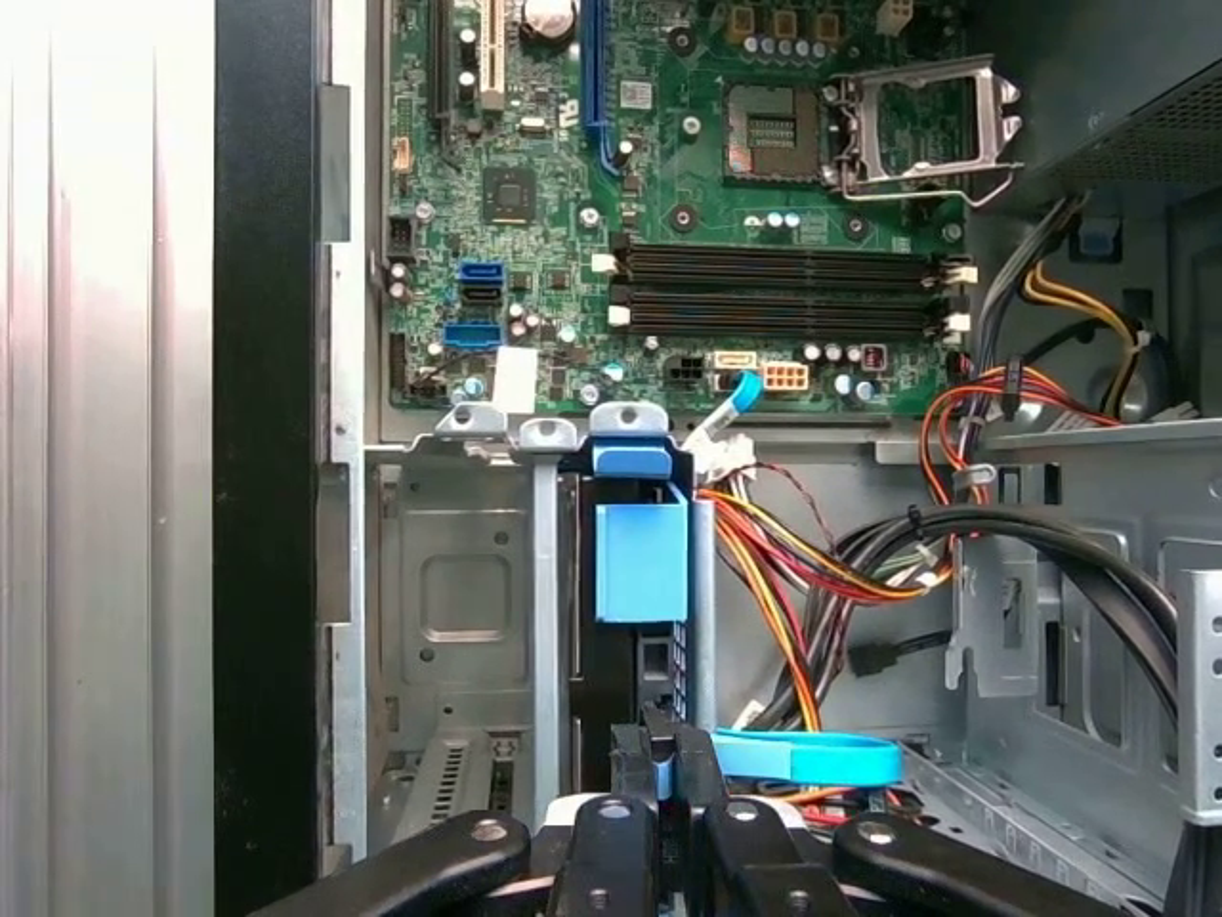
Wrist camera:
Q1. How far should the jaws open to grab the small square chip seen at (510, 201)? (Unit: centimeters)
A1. 2.1

